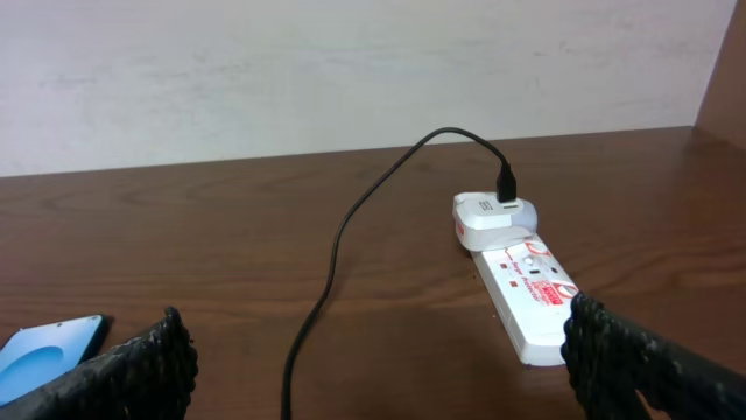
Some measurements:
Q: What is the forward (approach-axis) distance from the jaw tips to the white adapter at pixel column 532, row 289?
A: It's 172 millimetres.
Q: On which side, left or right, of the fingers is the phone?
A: Confirmed: left.
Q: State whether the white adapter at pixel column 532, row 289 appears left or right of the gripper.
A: Confirmed: right.
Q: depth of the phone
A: I'd say 297 millimetres.
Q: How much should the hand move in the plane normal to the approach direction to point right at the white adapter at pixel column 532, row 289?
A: The gripper should go 126 millimetres to the right and 110 millimetres down.
